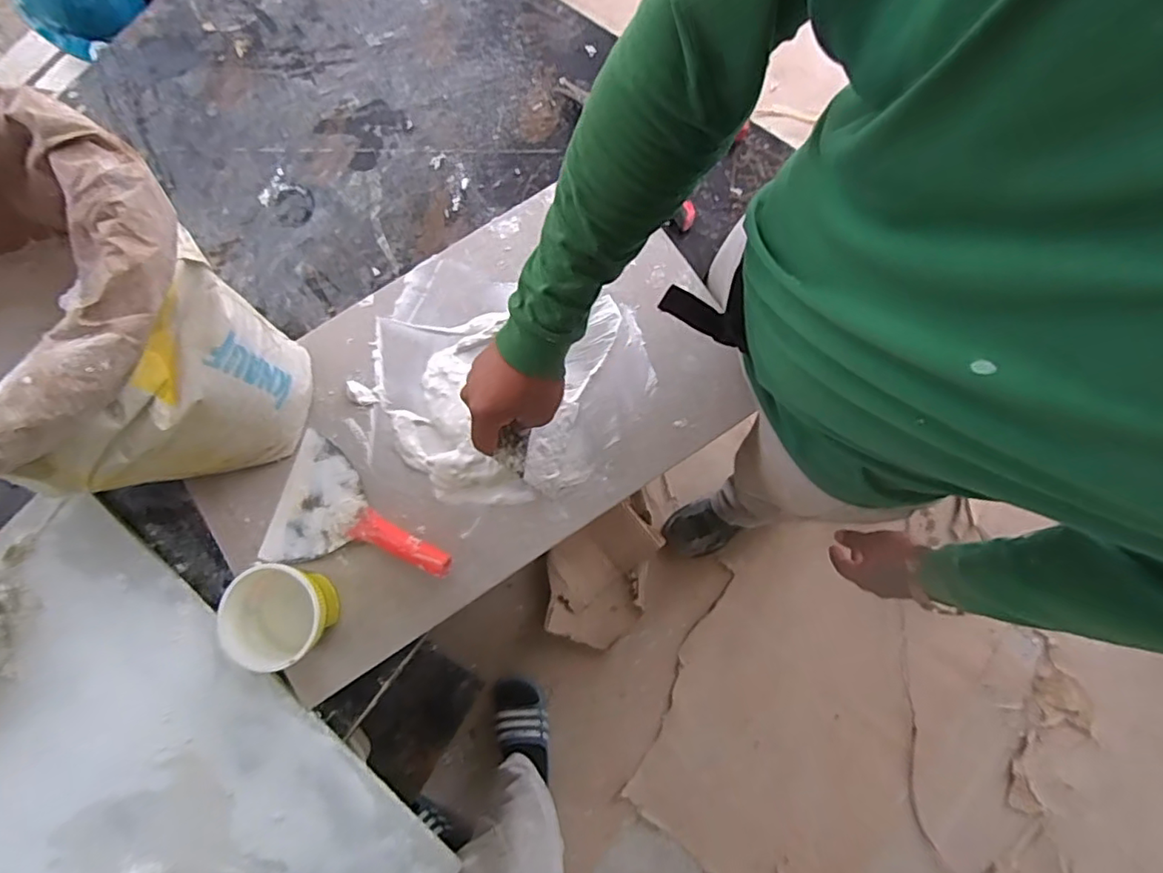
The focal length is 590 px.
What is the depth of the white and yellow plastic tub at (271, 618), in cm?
57.0
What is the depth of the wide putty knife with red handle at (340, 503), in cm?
61.3
